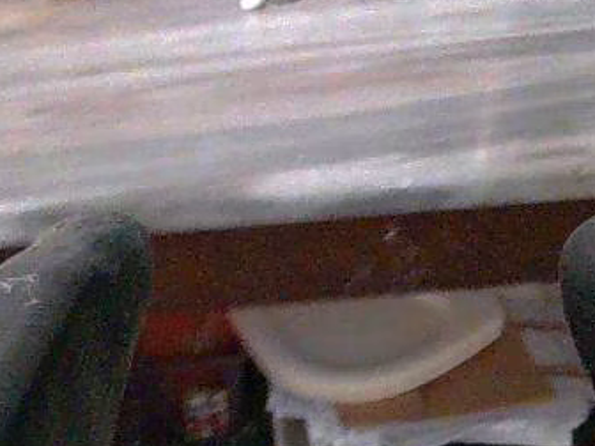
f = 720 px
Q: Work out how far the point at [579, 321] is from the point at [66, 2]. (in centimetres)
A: 60.3
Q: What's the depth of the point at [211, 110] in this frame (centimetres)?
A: 40.5
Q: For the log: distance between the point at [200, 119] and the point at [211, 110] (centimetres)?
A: 1.2
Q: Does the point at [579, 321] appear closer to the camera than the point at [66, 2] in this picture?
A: Yes
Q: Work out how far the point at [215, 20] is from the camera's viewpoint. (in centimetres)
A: 55.2
